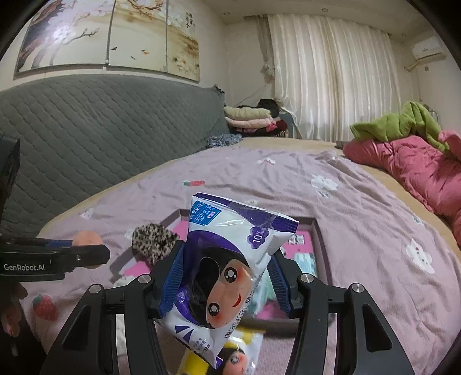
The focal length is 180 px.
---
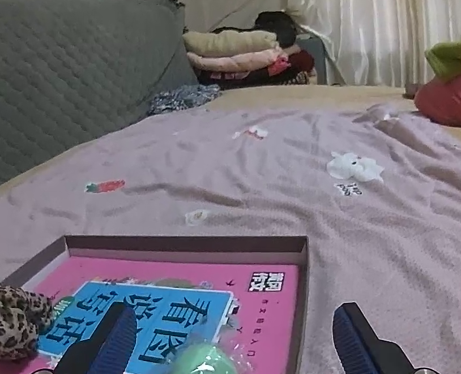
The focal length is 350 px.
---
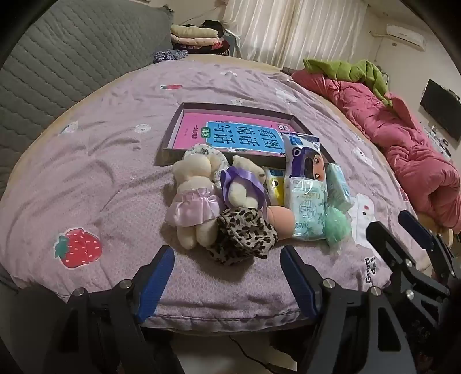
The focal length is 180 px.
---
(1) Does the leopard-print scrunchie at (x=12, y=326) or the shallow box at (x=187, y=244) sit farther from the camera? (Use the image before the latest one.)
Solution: the shallow box
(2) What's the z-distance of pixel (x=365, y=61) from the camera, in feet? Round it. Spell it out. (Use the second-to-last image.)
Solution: eight feet
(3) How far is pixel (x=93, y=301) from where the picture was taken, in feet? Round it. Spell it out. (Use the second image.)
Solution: one foot
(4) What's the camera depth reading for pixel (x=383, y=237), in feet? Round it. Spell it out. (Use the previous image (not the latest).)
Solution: one foot
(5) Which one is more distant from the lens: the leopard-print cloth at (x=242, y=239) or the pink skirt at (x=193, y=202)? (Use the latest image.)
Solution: the pink skirt
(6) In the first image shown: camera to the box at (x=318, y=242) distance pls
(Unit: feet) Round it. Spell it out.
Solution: one foot
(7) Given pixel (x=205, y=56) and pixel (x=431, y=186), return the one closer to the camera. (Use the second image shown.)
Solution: pixel (x=431, y=186)
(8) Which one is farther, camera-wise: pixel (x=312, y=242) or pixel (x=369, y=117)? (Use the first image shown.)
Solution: pixel (x=369, y=117)
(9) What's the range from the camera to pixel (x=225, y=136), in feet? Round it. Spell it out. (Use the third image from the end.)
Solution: five feet
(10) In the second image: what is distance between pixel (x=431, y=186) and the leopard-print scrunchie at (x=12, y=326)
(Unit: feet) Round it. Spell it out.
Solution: two feet
